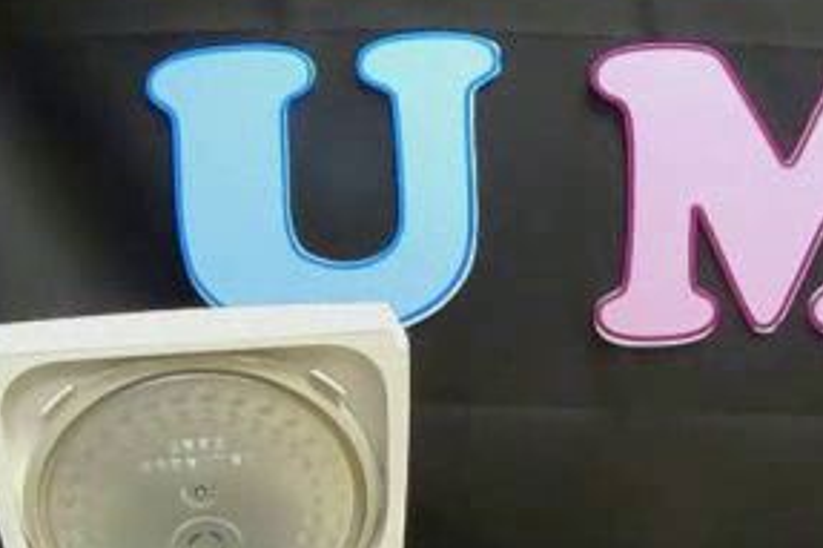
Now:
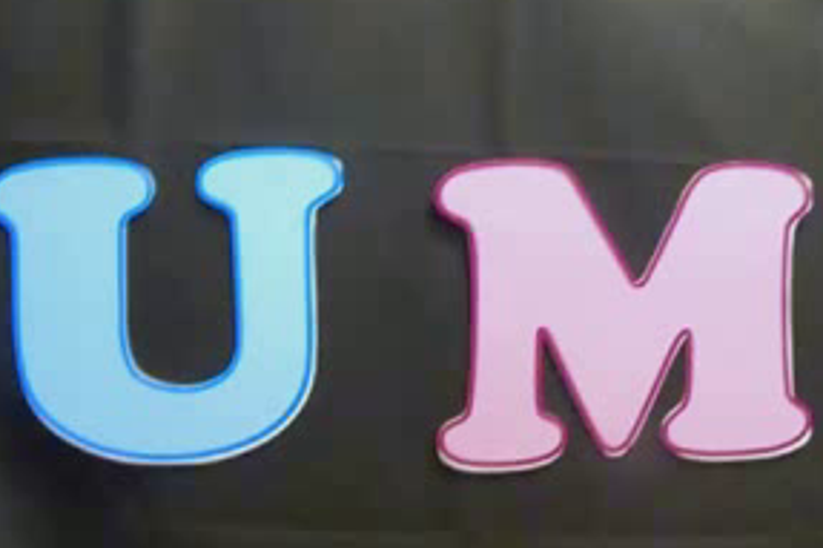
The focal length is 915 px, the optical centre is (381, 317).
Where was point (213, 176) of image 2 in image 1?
[373, 60]
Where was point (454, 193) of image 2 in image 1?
[609, 75]
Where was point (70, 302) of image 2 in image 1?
[233, 185]
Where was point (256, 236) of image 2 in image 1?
[417, 117]
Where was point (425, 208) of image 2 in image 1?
[582, 88]
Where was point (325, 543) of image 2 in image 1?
[487, 418]
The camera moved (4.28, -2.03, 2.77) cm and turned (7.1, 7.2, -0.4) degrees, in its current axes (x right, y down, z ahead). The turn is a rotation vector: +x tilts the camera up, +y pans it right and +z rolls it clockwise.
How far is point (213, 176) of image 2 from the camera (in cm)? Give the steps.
Match in image 1: (373, 60)
Lens distortion: too large to triangulate
Estimated depth ~ 80.7 cm
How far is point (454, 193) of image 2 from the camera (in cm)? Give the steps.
Match in image 1: (609, 75)
Lens distortion: too large to triangulate
Estimated depth ~ 80.5 cm
